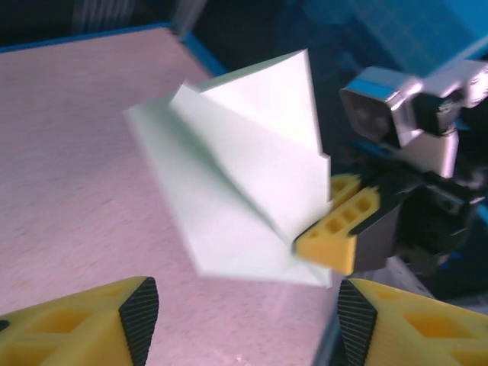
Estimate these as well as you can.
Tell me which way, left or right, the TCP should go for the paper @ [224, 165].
left
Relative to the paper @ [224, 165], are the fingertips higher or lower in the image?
lower
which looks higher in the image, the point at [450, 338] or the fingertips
the fingertips
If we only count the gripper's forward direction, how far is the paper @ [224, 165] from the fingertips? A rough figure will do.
around 7 centimeters
